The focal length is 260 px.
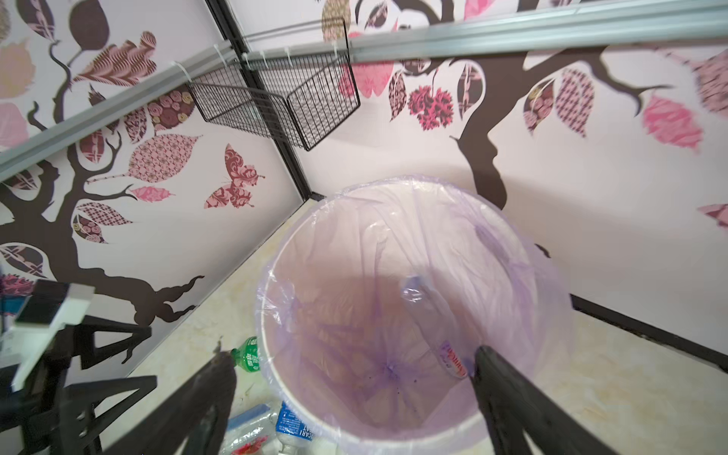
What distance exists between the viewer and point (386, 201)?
1.166 feet

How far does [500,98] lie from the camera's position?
367 millimetres

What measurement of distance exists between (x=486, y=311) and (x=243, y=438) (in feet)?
1.488

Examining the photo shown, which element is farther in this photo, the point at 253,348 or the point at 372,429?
the point at 253,348

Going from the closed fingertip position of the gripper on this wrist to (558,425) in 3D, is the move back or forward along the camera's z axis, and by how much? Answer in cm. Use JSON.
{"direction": "back", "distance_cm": 3.5}

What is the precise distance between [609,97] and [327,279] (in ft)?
1.342

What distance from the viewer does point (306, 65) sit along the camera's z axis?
0.510 metres

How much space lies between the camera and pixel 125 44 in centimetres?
48.8

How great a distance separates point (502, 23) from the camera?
0.289 m

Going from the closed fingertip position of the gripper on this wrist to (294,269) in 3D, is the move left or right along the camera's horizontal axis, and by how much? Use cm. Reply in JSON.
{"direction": "left", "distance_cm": 7.3}

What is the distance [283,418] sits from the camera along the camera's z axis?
0.402m

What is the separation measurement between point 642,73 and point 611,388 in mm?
395

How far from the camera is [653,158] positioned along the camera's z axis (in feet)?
1.010

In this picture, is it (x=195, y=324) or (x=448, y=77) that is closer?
(x=448, y=77)

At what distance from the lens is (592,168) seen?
1.154 ft

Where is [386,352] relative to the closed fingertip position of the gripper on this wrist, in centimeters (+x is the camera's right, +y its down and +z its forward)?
(6.0, 17.9, 36.6)

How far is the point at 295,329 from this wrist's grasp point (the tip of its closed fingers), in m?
0.193

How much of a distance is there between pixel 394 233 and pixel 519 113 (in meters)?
0.240

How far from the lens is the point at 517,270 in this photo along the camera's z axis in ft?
0.757

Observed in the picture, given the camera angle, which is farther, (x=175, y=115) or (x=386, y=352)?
(x=175, y=115)

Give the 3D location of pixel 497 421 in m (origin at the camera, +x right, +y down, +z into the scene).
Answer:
(0.046, 0.061, 0.081)

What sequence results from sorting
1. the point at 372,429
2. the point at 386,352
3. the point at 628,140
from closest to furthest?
the point at 372,429 → the point at 628,140 → the point at 386,352

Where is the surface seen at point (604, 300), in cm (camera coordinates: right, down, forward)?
(44.9, 14.1, 45.5)

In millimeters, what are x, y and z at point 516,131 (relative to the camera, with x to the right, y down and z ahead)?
(245, -120, 382)

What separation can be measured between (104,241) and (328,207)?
1.810 ft

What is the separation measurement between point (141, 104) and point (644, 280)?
934 millimetres

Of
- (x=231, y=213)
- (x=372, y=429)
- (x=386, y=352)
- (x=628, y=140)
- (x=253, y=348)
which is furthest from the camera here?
(x=231, y=213)
